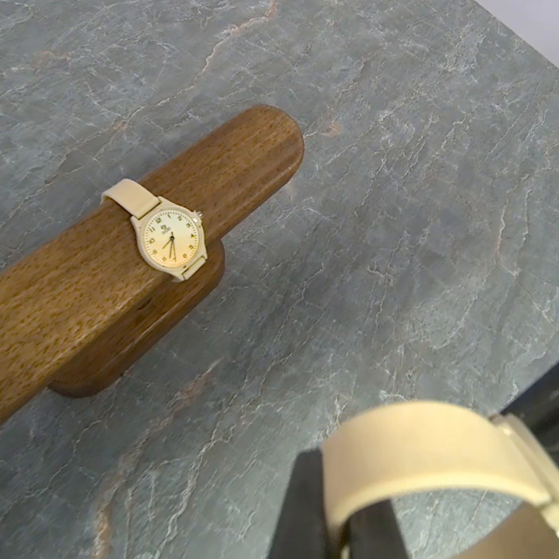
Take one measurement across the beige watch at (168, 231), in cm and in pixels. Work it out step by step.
Real span ≈ 5.2 cm
Edges: (137, 182), (195, 272)
Span in the image = √((195 − 137)² + (272 − 182)²) = 107 px
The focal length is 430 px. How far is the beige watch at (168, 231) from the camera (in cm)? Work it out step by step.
Depth = focal length × real span / span in the image = 430 × 5.2 / 107 = 20.9 cm
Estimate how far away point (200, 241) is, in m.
0.22
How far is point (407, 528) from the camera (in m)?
0.25
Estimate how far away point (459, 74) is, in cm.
47.6
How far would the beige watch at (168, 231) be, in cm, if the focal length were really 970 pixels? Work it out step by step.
Depth = focal length × real span / span in the image = 970 × 5.2 / 107 = 47.1 cm
